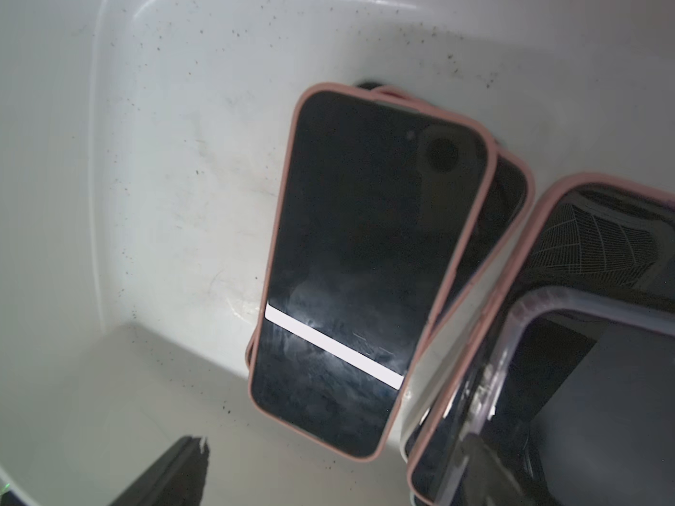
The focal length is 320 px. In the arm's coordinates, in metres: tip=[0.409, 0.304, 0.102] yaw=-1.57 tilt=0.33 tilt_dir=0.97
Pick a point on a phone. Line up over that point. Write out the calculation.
Phone: at (389, 164)
Going straight down, the gripper lands at: (366, 352)
Offset right in the image ≈ 0.006 m
Offset up in the image ≈ 0.072 m
Image right, in the arm's axes = (cos(yaw), sin(yaw)) = (cos(-1.57), sin(-1.57)) = (0.001, -1.000)
Image up, in the arm's axes = (-sin(yaw), cos(yaw)) = (1.000, 0.001)
Move = offset right × image right + offset up × image up = 0.006 × (0.001, -1.000) + 0.072 × (1.000, 0.001) = (0.072, -0.006) m
New position = tip + move = (0.409, 0.304) + (0.072, -0.006) = (0.481, 0.298) m
Length of the move = √(0.072² + (-0.006)²) = 0.072 m
Lined up before the move (within 0.02 m)? 0.072 ≥ 0.02, so no
